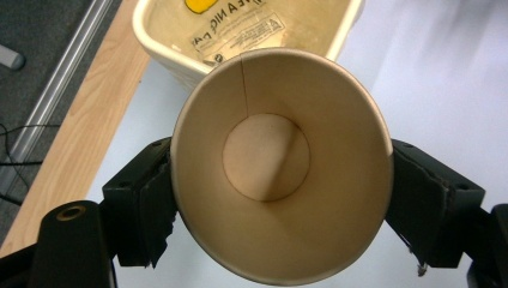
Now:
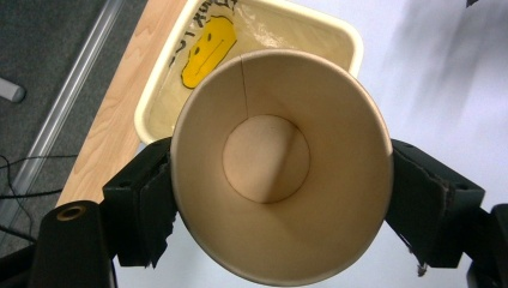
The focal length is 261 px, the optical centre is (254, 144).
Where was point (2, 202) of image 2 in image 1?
[0, 169]
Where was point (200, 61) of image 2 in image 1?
out of view
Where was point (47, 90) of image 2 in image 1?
[47, 59]
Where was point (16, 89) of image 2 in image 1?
[15, 56]
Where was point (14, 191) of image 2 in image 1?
[12, 159]
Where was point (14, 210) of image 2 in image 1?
[12, 178]
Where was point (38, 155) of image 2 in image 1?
[37, 123]
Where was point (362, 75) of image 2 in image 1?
[370, 20]
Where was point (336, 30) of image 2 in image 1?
out of view
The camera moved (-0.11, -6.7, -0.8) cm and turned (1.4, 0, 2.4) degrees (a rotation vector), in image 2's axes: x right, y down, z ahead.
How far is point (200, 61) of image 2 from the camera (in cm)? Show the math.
Match in image 1: out of view, so can't triangulate
Depth ≈ 28.3 cm
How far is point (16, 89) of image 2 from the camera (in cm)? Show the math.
Match in image 1: (15, 56)
Lens distortion: small
With the camera's turn undone = (15, 56) rotated by (-1.4, 0, -2.4) degrees = (13, 73)
Shift in y = 73 - 89 = -16 px
Pixels from centre = 73 - 144 = -71 px
Depth = (focal length · move down - pixels from centre · move ahead) / shift = (261 · (-6.7) - (-71) · (-0.8)) / (-16) = (-1748.7 - 56.8) / (-16) = -1805.5 / (-16) = 112.8 cm
